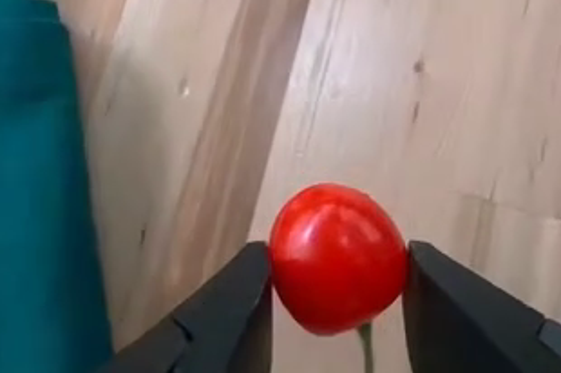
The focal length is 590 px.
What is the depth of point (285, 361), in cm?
13.6
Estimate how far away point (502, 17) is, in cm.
15.1
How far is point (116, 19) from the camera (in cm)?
14.4
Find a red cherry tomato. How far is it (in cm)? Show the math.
Location: (335, 238)
Opposite edges: (295, 197), (374, 316)
Size in pixels = sqrt((374 - 295)**2 + (316 - 197)**2) = 143 px
Real size ~ 2.4 cm
Depth = focal length * real size / size in pixels = 590 * 2.4 / 143 = 9.9 cm
